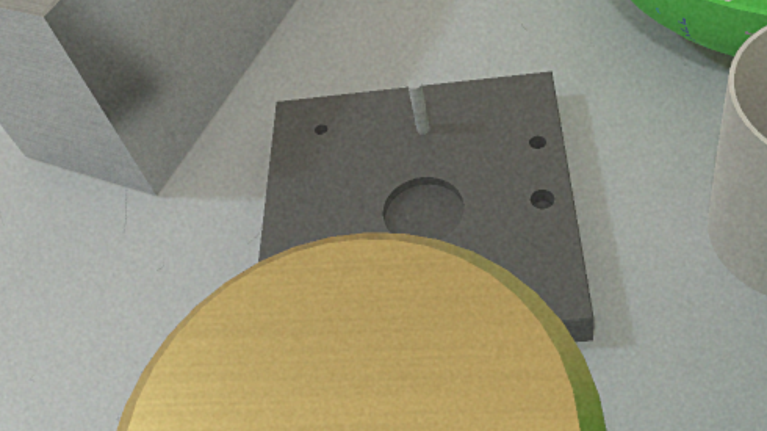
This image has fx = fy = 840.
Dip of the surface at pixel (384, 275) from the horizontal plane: 0 degrees
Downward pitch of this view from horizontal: 53 degrees
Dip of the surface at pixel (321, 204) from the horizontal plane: 0 degrees
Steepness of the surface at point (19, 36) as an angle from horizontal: 90 degrees
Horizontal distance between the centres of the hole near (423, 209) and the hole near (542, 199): 4cm
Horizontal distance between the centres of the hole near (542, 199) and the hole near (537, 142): 2cm
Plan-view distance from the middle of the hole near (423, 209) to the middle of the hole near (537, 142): 4cm
